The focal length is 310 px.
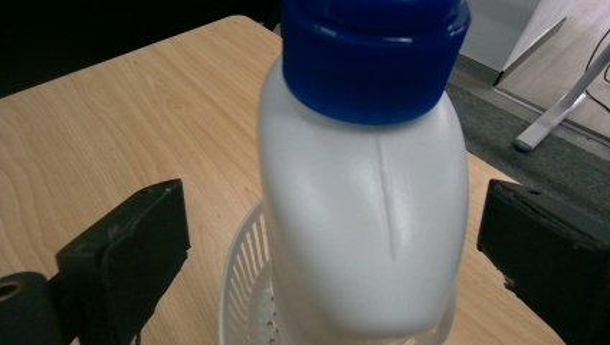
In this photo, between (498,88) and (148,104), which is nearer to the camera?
(148,104)

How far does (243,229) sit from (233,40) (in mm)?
396

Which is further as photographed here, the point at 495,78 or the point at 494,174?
the point at 495,78

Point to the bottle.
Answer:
(360, 216)

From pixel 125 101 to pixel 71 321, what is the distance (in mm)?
400

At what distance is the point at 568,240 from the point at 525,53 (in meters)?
1.761

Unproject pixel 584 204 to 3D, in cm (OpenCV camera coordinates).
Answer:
(89.7, 10.5, 99.4)

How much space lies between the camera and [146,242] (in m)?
0.070

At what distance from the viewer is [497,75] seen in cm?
134.3

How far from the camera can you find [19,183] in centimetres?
31.2

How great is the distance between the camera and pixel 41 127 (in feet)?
1.190

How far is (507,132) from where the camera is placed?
3.934ft

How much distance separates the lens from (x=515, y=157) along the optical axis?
3.673ft

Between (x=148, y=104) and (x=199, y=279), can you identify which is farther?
(x=148, y=104)

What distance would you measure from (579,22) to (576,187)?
1.259 m

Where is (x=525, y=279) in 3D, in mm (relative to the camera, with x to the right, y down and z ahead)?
(54, 26, 76)

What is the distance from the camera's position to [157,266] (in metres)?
0.076

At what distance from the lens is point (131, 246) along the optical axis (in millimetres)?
65
